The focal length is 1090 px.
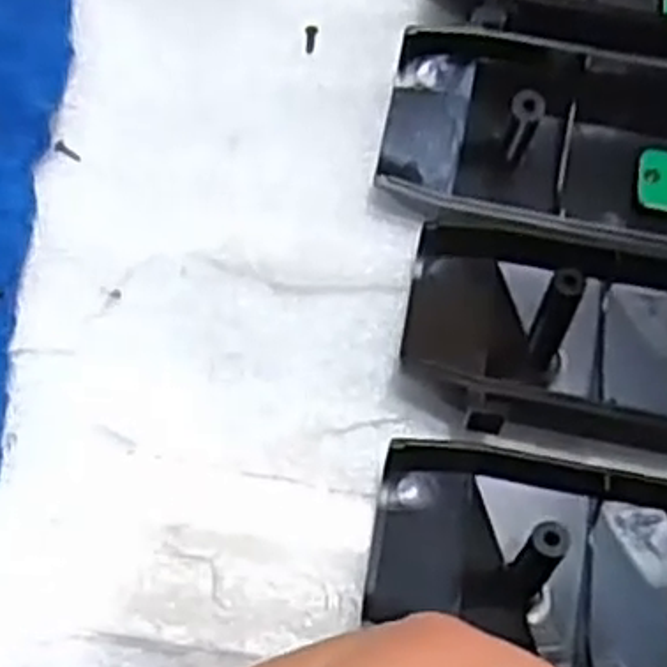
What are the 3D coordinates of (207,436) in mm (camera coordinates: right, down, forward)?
(-30, 25, 259)

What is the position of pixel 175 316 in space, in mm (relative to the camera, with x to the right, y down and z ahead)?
(-41, -4, 280)

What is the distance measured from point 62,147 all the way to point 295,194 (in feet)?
0.21

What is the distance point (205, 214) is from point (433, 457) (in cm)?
9.6

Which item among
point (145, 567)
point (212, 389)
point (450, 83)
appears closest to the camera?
point (145, 567)

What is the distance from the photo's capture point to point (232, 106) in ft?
1.02

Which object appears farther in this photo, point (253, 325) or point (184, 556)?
point (253, 325)

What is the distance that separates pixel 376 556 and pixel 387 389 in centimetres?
4.6

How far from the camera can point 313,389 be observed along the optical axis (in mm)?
272

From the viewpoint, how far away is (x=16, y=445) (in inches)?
10.31

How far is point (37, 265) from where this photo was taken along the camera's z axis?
28.2 centimetres

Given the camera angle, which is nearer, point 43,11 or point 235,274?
point 235,274

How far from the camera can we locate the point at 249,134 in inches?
12.18

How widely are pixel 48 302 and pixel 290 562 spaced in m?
0.09

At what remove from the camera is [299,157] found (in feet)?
1.00

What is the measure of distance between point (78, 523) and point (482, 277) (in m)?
0.12

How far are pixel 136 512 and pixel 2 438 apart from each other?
0.133 feet

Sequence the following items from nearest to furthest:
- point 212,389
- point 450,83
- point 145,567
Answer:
point 145,567 < point 212,389 < point 450,83

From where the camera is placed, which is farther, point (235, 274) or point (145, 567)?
point (235, 274)

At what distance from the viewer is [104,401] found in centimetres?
26.4

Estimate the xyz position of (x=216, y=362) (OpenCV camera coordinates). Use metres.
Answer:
(-0.030, 0.007, 0.274)

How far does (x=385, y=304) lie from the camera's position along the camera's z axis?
0.935ft

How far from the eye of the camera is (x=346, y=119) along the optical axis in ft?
1.02
